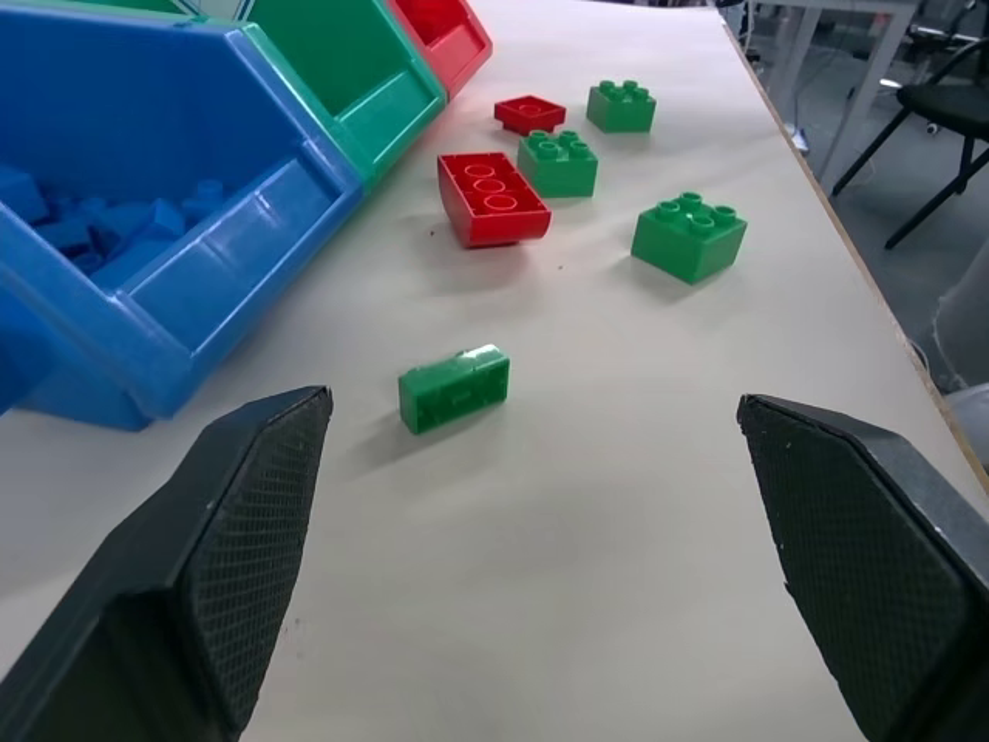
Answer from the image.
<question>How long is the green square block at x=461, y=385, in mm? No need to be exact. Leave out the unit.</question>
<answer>33</answer>
